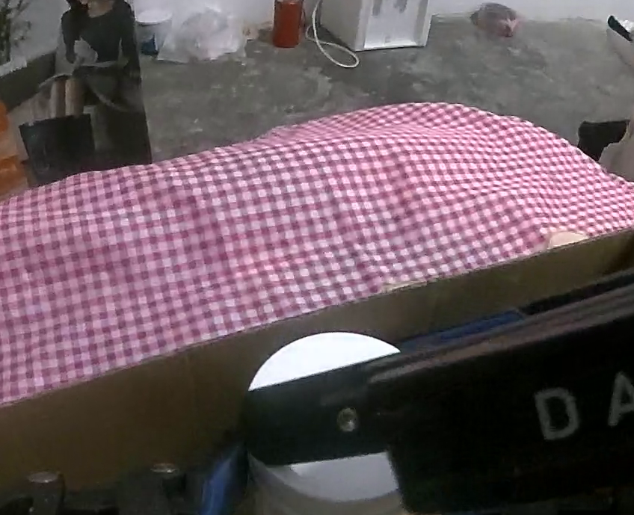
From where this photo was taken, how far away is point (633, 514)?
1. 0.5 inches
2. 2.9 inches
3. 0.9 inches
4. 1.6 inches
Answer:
2
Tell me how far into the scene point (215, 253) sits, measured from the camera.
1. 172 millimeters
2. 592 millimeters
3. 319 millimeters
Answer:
3
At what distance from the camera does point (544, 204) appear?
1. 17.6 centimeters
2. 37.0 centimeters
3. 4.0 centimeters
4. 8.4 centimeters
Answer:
2
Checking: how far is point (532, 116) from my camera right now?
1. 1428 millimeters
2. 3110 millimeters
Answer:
1
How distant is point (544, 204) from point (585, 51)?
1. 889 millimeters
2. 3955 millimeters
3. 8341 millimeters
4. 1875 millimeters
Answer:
4
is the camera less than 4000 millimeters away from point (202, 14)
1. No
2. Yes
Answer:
2
